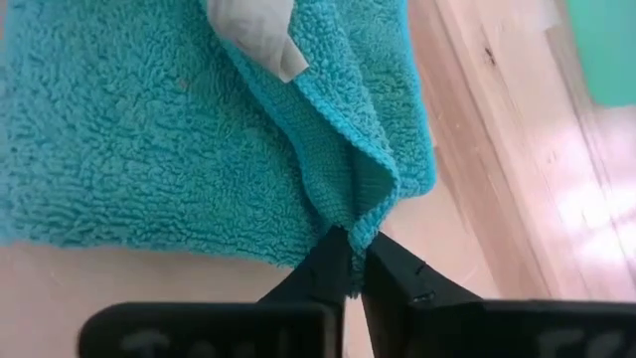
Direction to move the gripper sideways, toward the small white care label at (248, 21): left.
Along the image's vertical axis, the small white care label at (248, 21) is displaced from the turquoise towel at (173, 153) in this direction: up.
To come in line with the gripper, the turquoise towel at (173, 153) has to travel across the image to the right.
